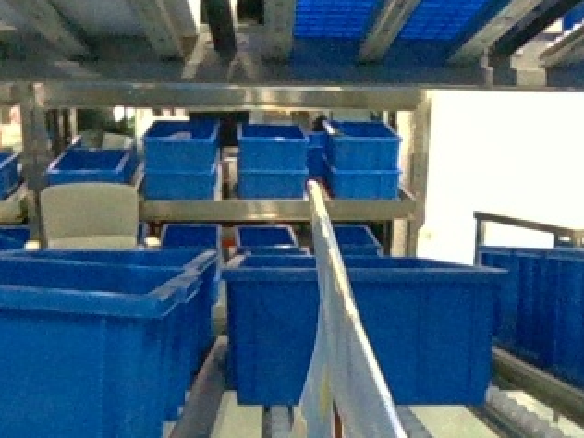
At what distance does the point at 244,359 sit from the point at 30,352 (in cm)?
36.1

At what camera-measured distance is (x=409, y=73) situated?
1209mm

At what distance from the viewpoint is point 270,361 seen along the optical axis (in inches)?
34.13

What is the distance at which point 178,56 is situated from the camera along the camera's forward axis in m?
1.19

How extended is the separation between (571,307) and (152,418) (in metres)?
0.60

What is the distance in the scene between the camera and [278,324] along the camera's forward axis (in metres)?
0.86

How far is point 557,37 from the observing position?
1.16 m

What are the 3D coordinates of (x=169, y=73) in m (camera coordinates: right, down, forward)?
(-0.191, -0.224, 1.203)

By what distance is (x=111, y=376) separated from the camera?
1.755 feet

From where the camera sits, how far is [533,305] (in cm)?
106.5

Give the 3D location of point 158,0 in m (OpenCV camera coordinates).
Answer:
(-0.162, -0.262, 0.947)

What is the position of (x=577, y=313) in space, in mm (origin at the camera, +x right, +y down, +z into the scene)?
(361, 120, 931)

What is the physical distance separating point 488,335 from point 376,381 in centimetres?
82.7

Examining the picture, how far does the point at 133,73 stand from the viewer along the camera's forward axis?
1.20 metres

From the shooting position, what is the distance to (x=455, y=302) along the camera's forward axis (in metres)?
0.88
